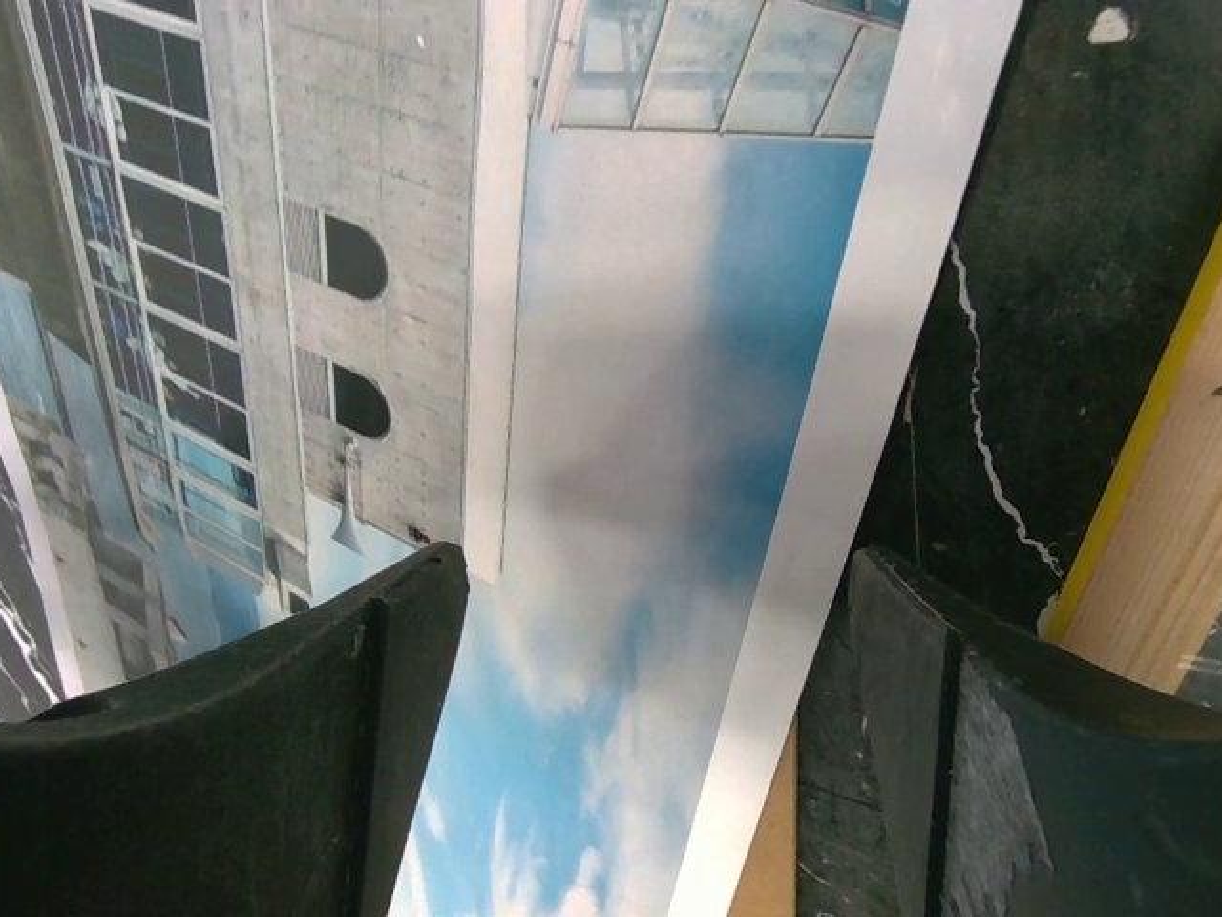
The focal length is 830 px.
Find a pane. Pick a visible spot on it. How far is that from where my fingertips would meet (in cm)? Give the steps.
Where the fingertips would meet: at (652, 565), depth ≈ 14.9 cm
Pane: at (758, 109), depth ≈ 12.5 cm
Forward = object depth - fingertip depth = 12.5 - 14.9 = -2.4 cm
Right of the fingertips ≈ 1.7 cm
Down from the fingertips ≈ -7.1 cm
Straight-line distance = √(forward² + right² + down²) = √((-2.4)² + 1.7² + (-7.1)²) = 7.7 cm
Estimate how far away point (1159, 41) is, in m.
0.10
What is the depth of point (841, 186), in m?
0.12
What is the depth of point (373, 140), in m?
0.16
